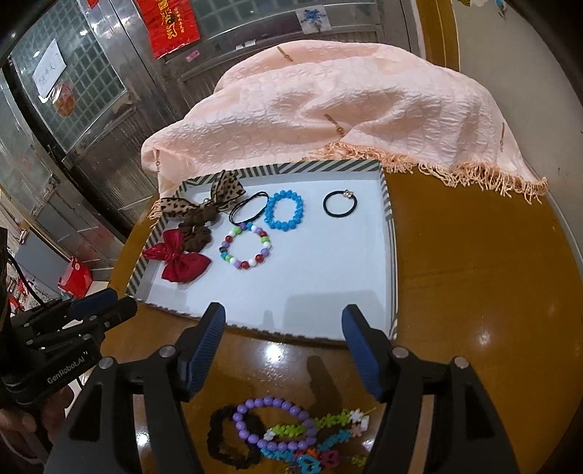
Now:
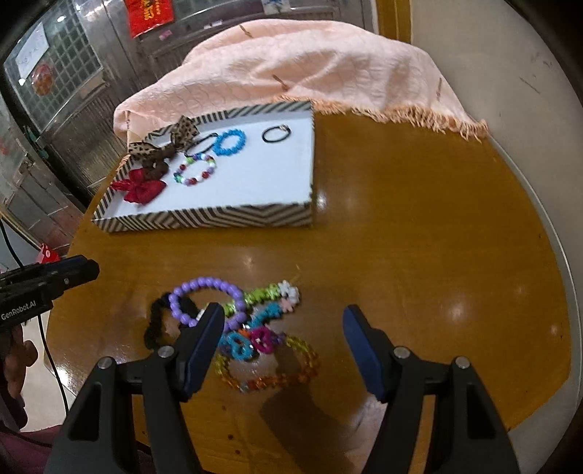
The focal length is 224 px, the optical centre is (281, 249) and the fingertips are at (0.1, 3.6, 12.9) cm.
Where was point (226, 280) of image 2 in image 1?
[295, 402]
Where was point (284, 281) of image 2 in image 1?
[357, 410]
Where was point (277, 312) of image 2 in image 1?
[347, 438]
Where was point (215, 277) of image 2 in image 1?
[284, 399]
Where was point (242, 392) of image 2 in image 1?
out of view
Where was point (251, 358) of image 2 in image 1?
[318, 472]
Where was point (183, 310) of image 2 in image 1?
[250, 431]
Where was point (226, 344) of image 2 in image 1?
[295, 463]
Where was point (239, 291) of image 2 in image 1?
[310, 418]
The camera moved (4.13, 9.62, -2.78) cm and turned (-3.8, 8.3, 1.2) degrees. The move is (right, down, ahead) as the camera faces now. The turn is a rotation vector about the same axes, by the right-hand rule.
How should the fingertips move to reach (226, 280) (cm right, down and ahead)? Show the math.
Match in image 1: (295, 402)
Lens distortion: too large to triangulate
Depth ≈ 20.4 cm
Right of the camera ≈ -5.2 cm
Down from the camera ≈ 2.9 cm
Offset = (right, down, depth) - fingertips = (-5.2, 2.9, 20.4) - (0.1, 3.6, 12.9) = (-5.3, -0.7, 7.5) cm
If I closed now, would that point be between the fingertips? no
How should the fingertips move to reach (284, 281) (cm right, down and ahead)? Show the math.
Match in image 1: (357, 410)
Lens distortion: too large to triangulate
Depth ≈ 18.7 cm
Right of the camera = (x - centre x) × depth / focal length = (284 - 281) × 18.7 / 224 = 0.3 cm
Down from the camera = (y - centre y) × depth / focal length = (281 - 249) × 18.7 / 224 = 2.7 cm
Offset = (right, down, depth) - fingertips = (0.3, 2.7, 18.7) - (0.1, 3.6, 12.9) = (0.2, -0.9, 5.8) cm
If I closed now, would that point be between the fingertips? no
